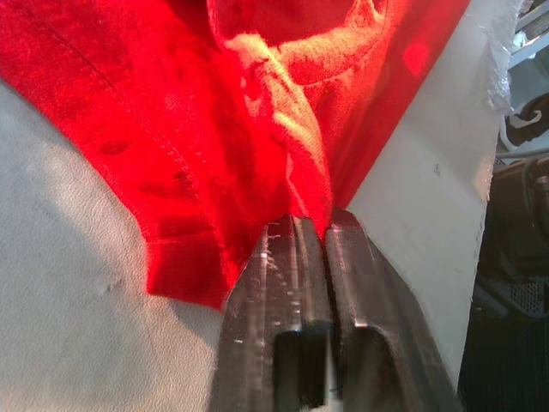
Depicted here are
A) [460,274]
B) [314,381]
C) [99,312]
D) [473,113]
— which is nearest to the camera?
[314,381]

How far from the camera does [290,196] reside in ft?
0.276

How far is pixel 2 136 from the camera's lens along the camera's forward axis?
0.085m

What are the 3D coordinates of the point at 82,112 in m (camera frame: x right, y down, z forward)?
(-0.052, -0.025, 0.089)

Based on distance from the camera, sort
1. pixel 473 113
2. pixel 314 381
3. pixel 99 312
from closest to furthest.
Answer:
pixel 314 381 < pixel 99 312 < pixel 473 113

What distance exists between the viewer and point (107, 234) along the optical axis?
89mm

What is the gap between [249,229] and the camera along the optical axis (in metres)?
0.089

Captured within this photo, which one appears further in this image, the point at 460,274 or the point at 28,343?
the point at 460,274

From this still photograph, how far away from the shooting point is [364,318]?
5.8cm

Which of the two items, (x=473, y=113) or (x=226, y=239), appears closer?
(x=226, y=239)

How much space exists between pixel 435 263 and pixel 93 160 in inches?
5.78

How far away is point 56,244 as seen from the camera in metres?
0.084

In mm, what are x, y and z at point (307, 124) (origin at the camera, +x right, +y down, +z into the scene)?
(8, -20, 83)

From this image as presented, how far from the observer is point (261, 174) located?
0.298 ft

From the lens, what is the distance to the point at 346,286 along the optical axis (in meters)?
0.061

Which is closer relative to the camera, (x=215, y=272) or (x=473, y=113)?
(x=215, y=272)

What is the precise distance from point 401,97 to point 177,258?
12.7cm

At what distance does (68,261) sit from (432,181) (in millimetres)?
164

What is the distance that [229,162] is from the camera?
0.093m

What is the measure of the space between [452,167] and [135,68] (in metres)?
0.169

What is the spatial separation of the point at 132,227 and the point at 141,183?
0.012 metres

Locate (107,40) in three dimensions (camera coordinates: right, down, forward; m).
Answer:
(-0.045, -0.044, 0.090)

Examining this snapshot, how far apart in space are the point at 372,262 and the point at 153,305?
0.189 feet
